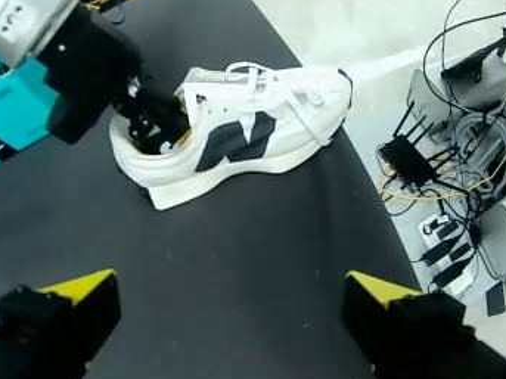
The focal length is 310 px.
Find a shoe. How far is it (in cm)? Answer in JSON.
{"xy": [260, 120], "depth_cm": 32.5}
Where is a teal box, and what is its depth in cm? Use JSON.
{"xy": [2, 123], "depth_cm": 45.3}
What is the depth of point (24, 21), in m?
0.17
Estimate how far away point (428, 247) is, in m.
0.79
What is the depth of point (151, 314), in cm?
31.8
